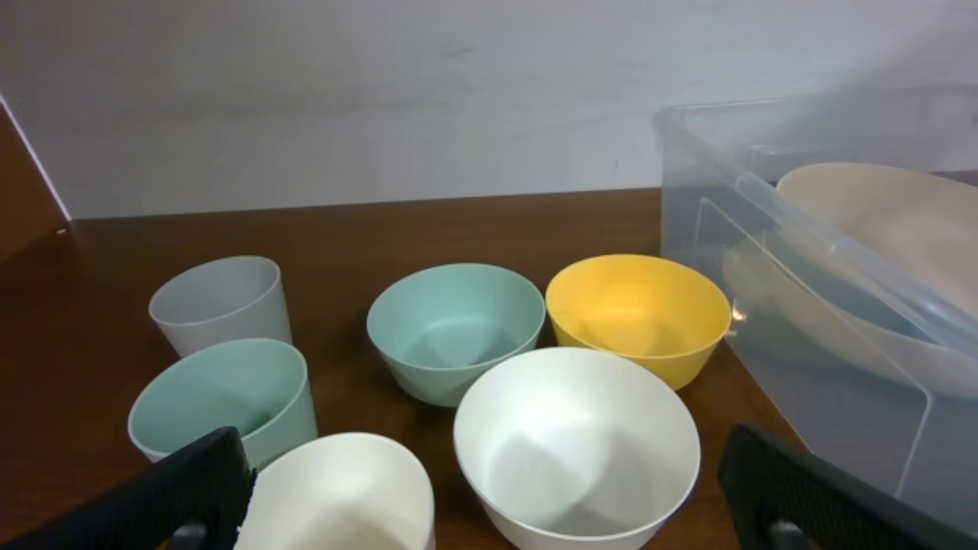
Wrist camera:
Operator: Side offset from my fingertips to the yellow bowl located at (636, 307), in cm? Answer in JSON. Use signs: + is right.
Robot: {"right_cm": 11.4}
Operator: Can you tell which is nearer the fingertips, the white bowl located at (578, 440) or the white cup located at (194, 297)? Answer in JSON.
Robot: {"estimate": "white bowl"}
Operator: How far in the gripper's pointing direction does the teal bowl located at (456, 318) lie beyond the fingertips, in cm? Answer in JSON.
Robot: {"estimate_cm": 26.7}
Operator: Identify whether the teal bowl located at (456, 318) is left or right of the gripper in the image. Answer in JSON.
Robot: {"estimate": "left"}
Operator: Is the yellow bowl located at (636, 307) beyond where the jaws end up after a 13cm advance along their pointing direction? Answer in JSON.
Robot: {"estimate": true}
